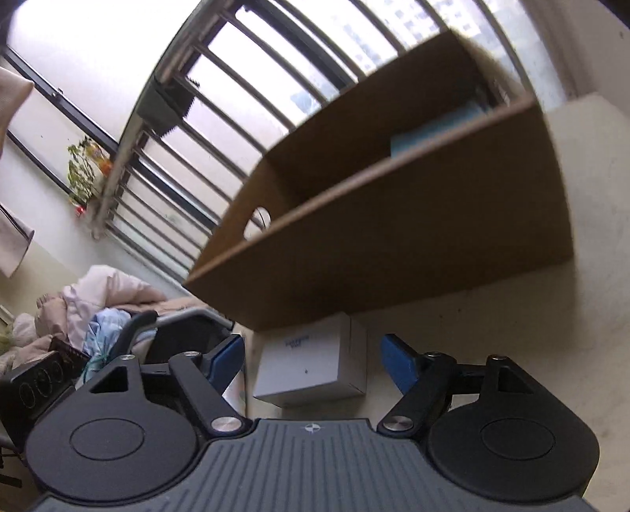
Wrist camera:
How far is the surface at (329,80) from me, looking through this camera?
Approximately 62.7 centimeters.
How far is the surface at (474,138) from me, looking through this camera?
Approximately 10.3 centimeters.
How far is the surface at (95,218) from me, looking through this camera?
Approximately 113.7 centimeters.
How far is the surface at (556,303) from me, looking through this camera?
Approximately 13.5 centimeters.
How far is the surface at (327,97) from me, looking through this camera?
Approximately 61.9 centimeters.
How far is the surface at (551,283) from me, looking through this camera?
Approximately 14.4 centimeters.
